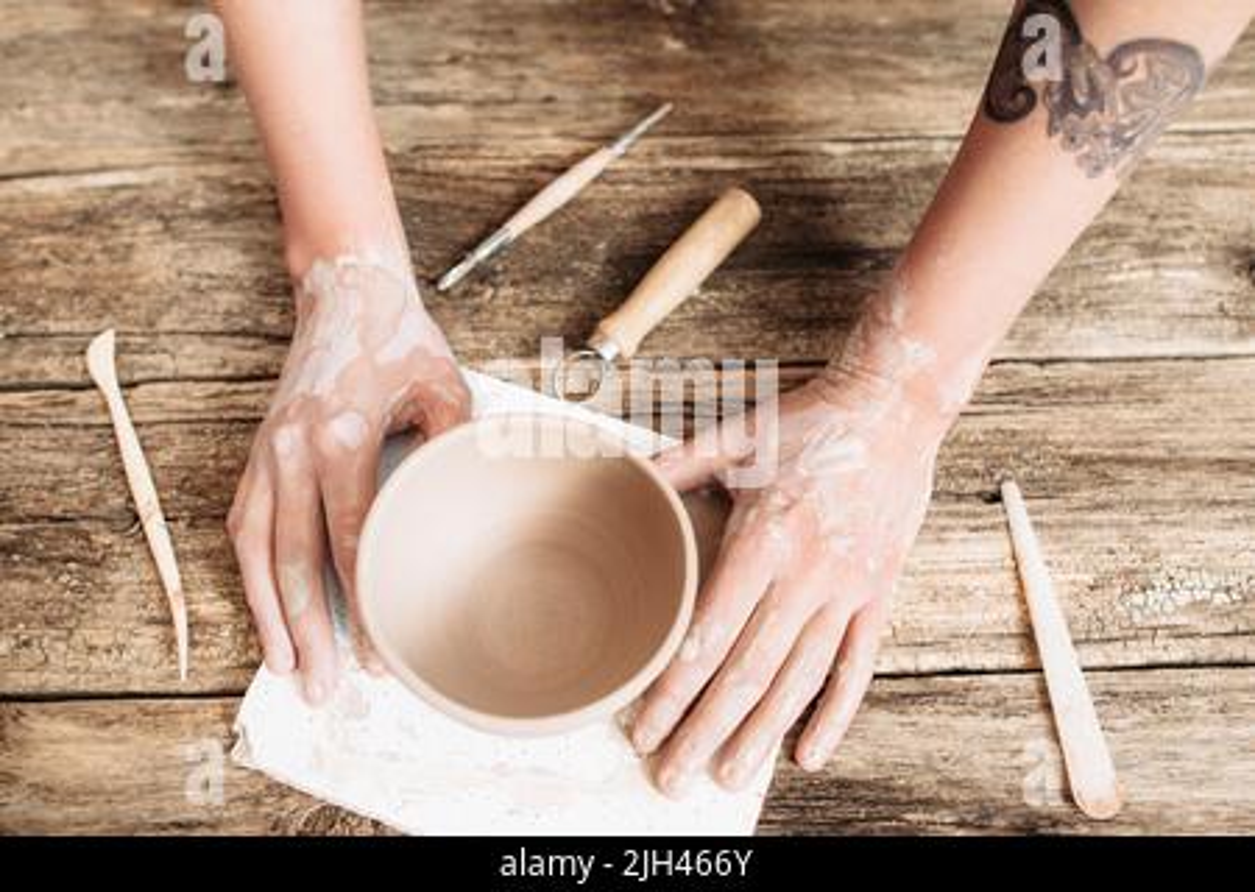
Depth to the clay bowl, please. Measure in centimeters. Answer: 70.9 centimetres.
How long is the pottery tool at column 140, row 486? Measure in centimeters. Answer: 15.9 centimetres.
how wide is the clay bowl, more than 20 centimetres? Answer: No.
